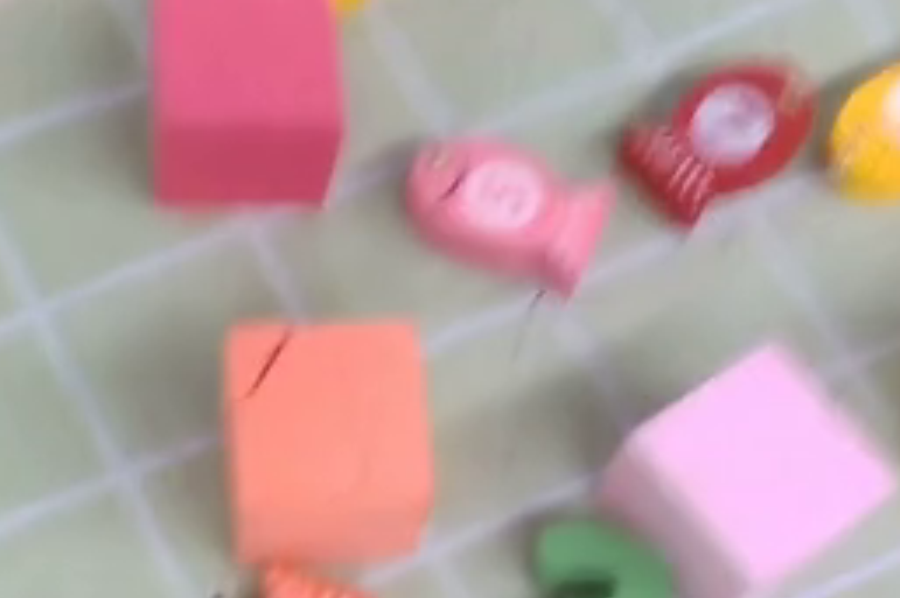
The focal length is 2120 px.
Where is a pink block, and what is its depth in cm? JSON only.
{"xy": [744, 477], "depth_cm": 38.2}
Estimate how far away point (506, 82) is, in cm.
45.5
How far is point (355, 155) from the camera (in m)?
0.446
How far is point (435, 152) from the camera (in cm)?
43.5
